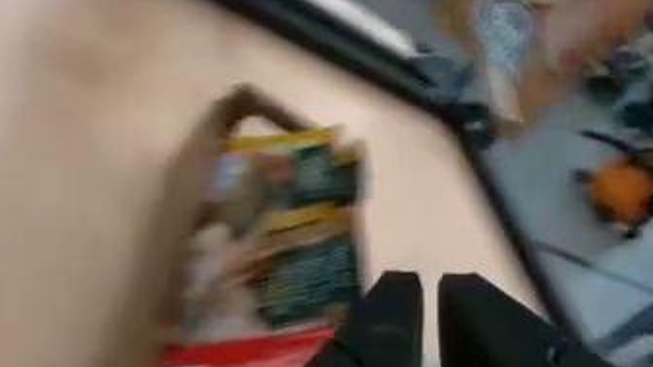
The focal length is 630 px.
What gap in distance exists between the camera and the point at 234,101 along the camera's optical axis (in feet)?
1.120

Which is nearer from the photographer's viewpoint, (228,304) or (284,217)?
(228,304)

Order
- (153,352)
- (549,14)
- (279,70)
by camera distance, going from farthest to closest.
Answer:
(279,70), (153,352), (549,14)

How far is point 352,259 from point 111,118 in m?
0.174

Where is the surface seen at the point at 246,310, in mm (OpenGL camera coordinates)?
(-30, -48, -242)

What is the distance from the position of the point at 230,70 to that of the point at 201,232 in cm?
21.6

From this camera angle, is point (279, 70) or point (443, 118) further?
point (443, 118)

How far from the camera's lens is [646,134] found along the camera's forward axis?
14.751 feet

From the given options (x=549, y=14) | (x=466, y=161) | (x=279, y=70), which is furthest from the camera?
(x=466, y=161)

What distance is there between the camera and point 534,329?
77 millimetres

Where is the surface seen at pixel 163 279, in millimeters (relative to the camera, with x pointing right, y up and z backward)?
(-77, -46, -305)

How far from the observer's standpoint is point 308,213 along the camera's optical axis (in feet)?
0.966

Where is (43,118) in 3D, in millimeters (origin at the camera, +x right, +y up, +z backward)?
(-142, 33, -326)

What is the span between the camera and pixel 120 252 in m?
0.301

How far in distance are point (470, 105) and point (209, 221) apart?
480mm

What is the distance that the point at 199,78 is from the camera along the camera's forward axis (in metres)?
0.446

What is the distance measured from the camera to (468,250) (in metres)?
0.535

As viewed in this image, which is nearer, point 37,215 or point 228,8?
point 37,215

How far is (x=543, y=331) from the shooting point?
3.01 inches

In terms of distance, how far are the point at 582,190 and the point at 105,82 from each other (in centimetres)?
415.5

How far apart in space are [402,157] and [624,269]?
11.561 ft

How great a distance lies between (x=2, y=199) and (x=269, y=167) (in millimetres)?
120

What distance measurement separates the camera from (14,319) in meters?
0.247
